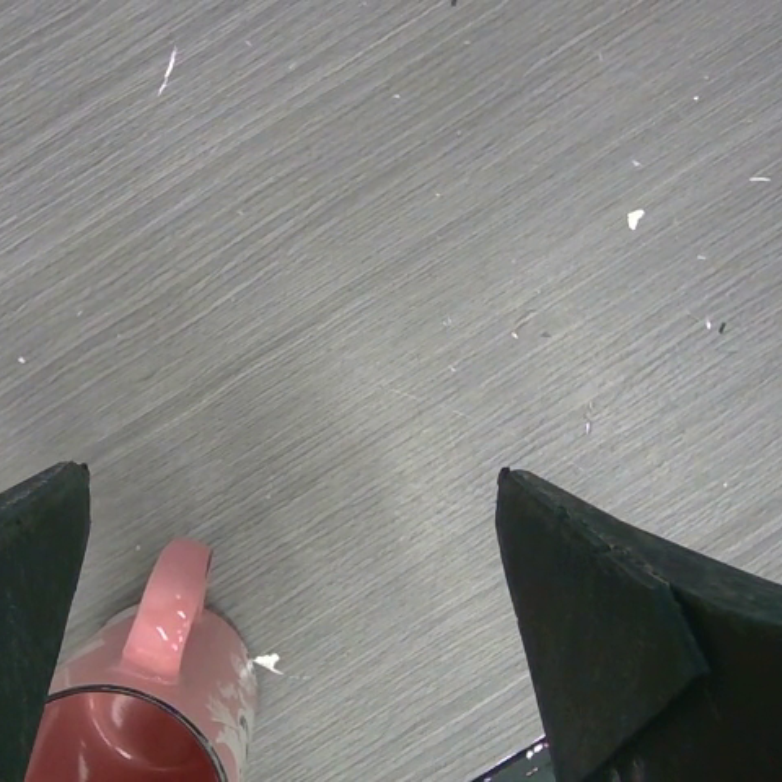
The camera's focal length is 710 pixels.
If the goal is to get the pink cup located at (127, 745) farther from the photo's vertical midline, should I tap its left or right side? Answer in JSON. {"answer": "right"}
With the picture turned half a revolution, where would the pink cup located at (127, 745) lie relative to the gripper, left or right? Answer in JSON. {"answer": "right"}
